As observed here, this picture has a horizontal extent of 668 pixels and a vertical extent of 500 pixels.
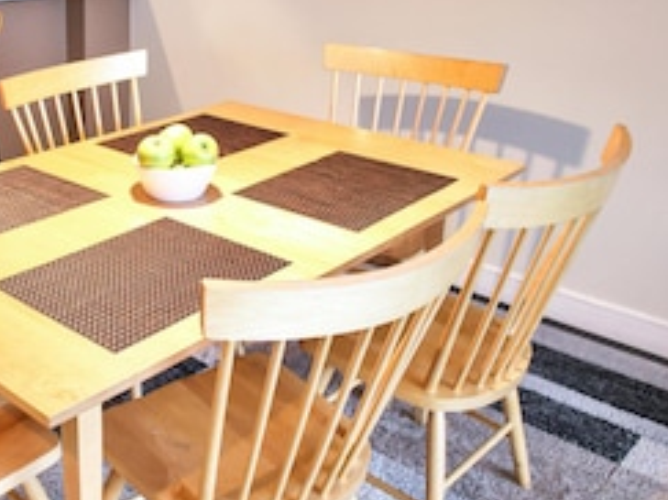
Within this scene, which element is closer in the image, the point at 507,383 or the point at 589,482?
the point at 507,383

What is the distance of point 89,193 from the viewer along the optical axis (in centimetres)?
177

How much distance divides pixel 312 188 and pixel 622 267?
1.42 metres

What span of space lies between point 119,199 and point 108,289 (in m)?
0.44

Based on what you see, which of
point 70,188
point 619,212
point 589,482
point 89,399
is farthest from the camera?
point 619,212

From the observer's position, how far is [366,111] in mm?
3207

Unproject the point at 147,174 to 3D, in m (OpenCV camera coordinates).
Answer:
(-0.41, -0.17, 1.72)

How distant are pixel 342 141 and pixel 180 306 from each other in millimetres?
1063

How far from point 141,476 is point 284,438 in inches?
11.0

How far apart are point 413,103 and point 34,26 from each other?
172 centimetres

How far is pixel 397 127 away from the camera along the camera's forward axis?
115 inches

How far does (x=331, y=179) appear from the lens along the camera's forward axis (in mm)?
1982

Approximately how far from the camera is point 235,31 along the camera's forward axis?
11.3ft

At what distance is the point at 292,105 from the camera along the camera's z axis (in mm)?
3412

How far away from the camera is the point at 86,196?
5.75 ft

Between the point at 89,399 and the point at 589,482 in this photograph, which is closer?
the point at 89,399

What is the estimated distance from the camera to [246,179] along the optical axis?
6.35 ft

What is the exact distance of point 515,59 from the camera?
2.88m

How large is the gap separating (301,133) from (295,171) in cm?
33

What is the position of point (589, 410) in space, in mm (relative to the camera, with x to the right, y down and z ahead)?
(683, 449, 2616)

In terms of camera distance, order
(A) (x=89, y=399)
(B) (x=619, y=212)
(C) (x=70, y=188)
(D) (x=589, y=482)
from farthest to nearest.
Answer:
(B) (x=619, y=212) → (D) (x=589, y=482) → (C) (x=70, y=188) → (A) (x=89, y=399)

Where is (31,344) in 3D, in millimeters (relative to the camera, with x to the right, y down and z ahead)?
(-465, 149, 1175)
